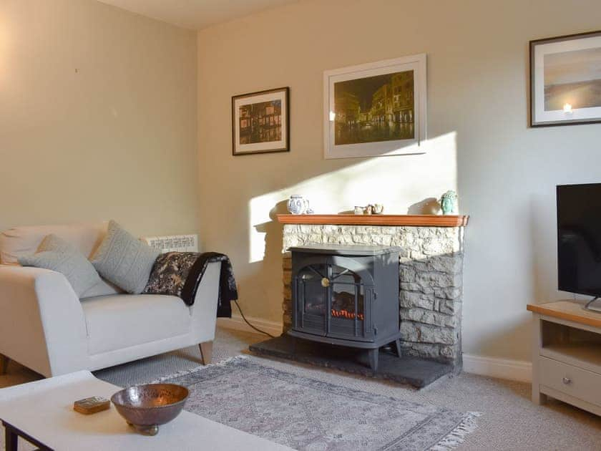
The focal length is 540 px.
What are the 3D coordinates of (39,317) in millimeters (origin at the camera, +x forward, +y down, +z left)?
(2676, 455, 1290)

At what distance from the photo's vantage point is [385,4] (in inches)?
143

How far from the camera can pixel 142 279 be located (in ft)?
11.3

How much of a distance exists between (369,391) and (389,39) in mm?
2270

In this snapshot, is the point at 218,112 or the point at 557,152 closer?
the point at 557,152

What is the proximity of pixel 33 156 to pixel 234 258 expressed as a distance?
5.64ft

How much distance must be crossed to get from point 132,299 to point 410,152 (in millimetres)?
1978

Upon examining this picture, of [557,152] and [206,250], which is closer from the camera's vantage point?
[557,152]

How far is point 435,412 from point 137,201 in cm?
284

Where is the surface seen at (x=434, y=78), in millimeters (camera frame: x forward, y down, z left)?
(3439, -935, -853)

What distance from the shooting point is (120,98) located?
13.9 ft

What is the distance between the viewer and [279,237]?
14.1ft

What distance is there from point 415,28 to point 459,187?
1.08 m

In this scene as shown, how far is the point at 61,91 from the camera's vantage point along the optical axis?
152 inches

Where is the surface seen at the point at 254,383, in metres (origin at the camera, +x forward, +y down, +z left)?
(3.09, 0.90, 0.26)

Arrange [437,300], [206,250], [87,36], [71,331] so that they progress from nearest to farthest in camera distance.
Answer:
[71,331] < [437,300] < [87,36] < [206,250]

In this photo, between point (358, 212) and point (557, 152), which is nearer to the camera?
point (557, 152)

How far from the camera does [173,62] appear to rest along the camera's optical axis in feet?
15.3

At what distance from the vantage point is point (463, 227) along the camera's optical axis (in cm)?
334

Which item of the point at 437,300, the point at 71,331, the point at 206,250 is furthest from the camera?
the point at 206,250

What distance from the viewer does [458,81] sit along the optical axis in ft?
11.0

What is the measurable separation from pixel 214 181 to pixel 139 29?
1364mm

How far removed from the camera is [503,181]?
126 inches
